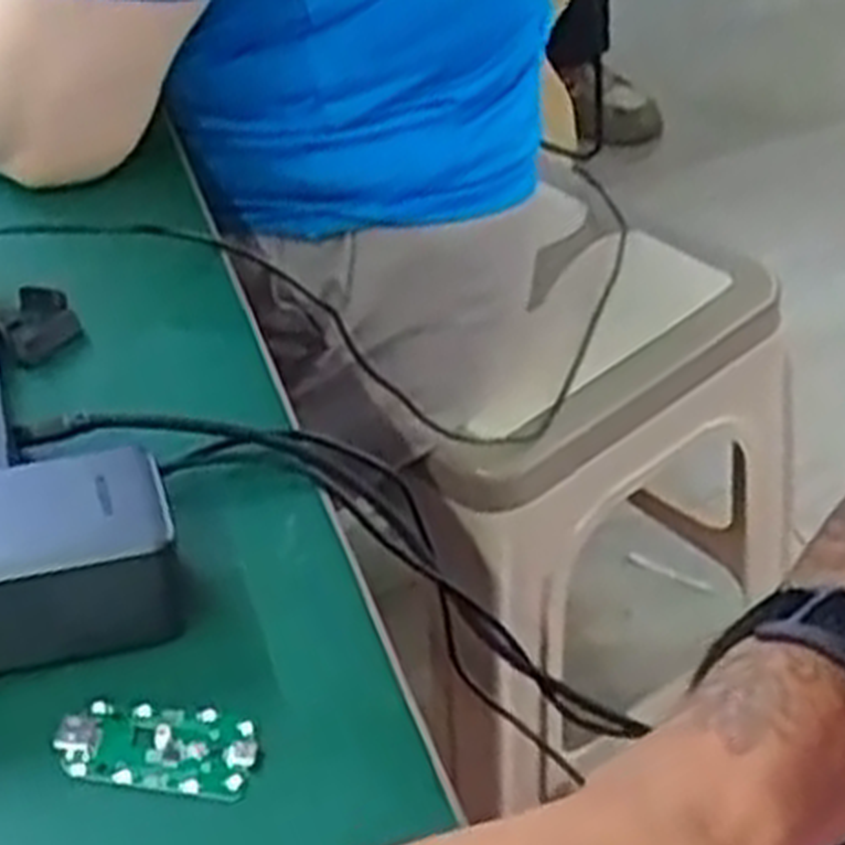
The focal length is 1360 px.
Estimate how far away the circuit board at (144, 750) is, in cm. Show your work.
Edge pixels: (54, 731), (260, 760)
Physical span ~ 6.7 cm
Span in the image = sqrt((260 - 54)**2 + (760 - 731)**2) = 208 px
Distance = focal length * physical span / span in the image = 1360 * 6.7 / 208 = 43.8 cm
